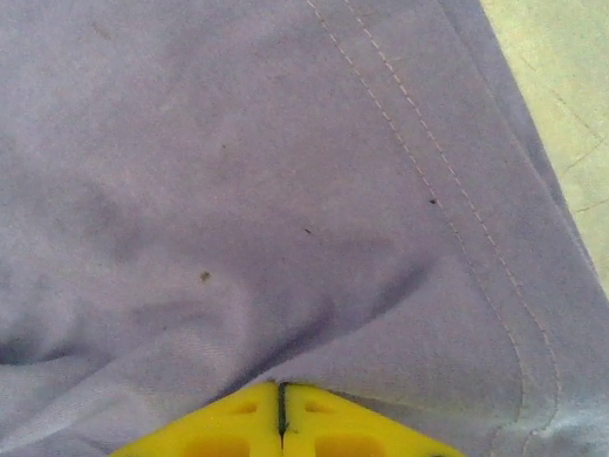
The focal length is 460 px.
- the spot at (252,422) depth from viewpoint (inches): 2.9
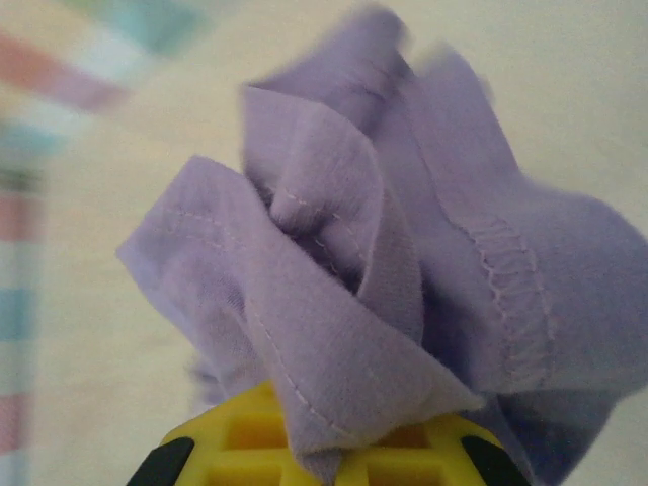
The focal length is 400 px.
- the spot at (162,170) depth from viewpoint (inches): 18.5
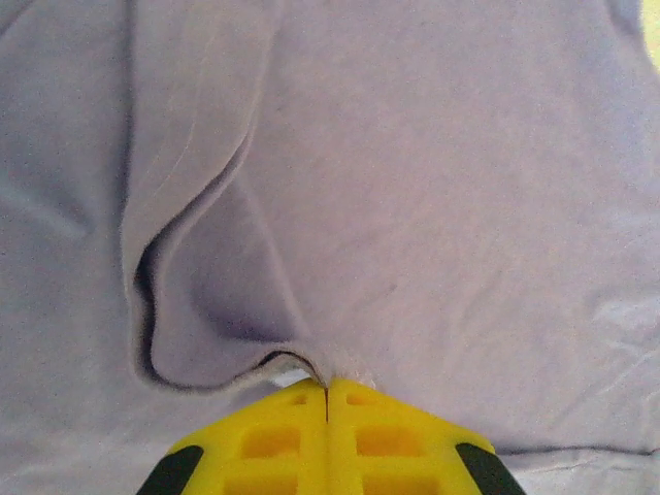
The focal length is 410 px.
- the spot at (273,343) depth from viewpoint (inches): 5.8
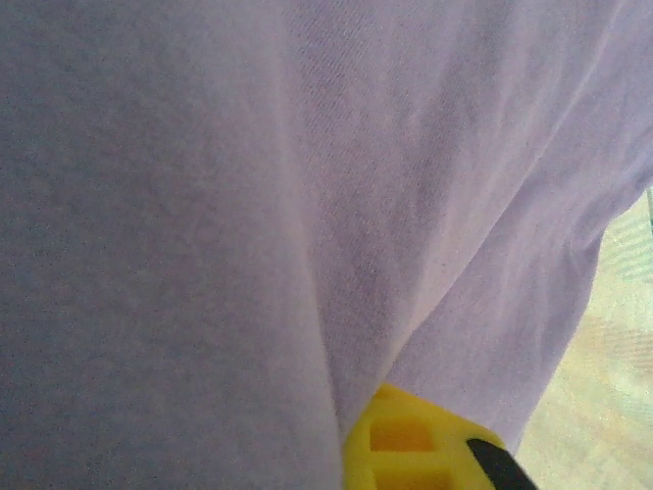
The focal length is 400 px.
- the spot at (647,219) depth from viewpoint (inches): 11.4
